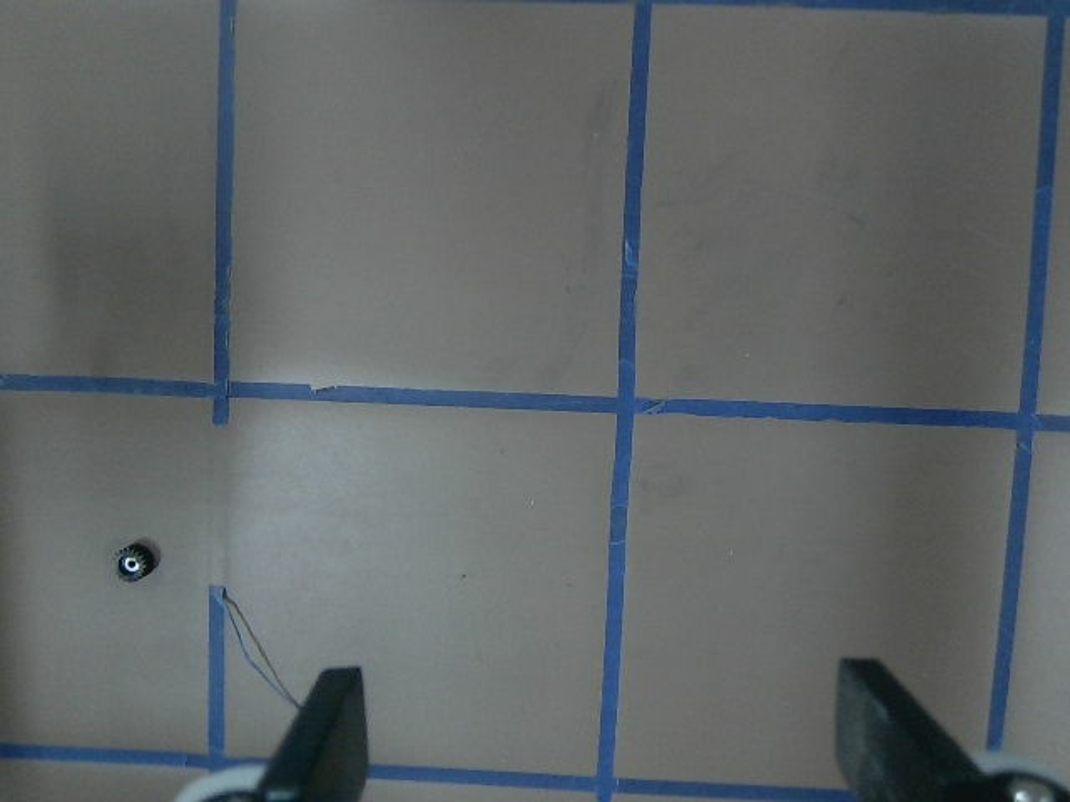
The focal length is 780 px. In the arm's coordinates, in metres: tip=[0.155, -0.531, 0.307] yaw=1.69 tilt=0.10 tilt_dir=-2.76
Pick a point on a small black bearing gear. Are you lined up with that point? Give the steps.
Small black bearing gear: pixel (136, 560)
Going straight down, the gripper lands at: (574, 490)
Error right in the image ≈ -0.268 m
Error up in the image ≈ -0.038 m
Image right, in the arm's axes = (cos(yaw), sin(yaw)) = (cos(1.69), sin(1.69)) = (-0.119, 0.993)
Image up, in the arm's axes = (-sin(yaw), cos(yaw)) = (-0.993, -0.119)
Move = error right × image right + error up × image up = -0.268 × (-0.119, 0.993) + (-0.038) × (-0.993, -0.119) = (0.070, -0.262) m
Goal = tip + move = (0.155, -0.531) + (0.070, -0.262) = (0.225, -0.793) m
Distance to move = √(0.070² + (-0.262)²) = 0.271 m
Lined up (within 0.02 m)? 0.271 ≥ 0.02, so no
